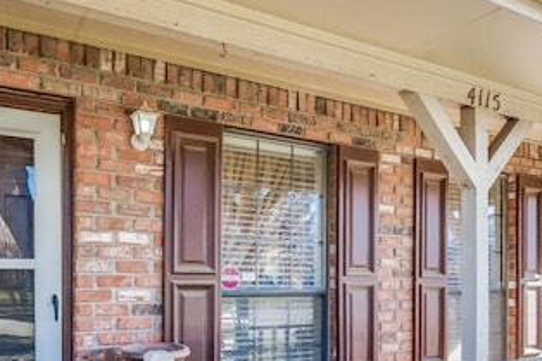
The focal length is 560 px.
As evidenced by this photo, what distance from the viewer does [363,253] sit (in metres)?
3.98

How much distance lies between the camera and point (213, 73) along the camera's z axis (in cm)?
351

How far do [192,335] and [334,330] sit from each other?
1099mm

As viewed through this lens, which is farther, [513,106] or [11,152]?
[513,106]

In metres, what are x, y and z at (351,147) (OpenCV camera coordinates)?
(0.54, -0.21, 4.04)

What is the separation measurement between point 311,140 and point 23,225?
198 cm

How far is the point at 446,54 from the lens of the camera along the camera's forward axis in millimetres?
2844

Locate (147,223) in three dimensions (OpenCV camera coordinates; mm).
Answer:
(-699, 245, 3102)

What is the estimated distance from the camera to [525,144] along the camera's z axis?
5479 mm

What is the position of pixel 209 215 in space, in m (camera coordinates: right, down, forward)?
(-0.37, 0.21, 3.34)

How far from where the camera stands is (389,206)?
425 centimetres

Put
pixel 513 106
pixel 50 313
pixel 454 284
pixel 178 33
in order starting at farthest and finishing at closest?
pixel 454 284 → pixel 513 106 → pixel 50 313 → pixel 178 33

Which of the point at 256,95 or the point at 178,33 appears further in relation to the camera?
the point at 256,95

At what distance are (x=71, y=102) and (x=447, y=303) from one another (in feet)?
10.8

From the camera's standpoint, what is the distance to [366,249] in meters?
4.01

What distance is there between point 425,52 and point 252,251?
1.56 meters

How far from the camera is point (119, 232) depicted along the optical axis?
9.82 feet

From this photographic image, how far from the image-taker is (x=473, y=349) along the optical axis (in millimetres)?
3019

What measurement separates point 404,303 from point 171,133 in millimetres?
2193

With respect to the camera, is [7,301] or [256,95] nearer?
[7,301]

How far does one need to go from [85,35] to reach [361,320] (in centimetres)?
254

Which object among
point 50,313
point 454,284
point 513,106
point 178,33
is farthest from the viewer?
point 454,284

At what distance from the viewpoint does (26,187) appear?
9.27ft
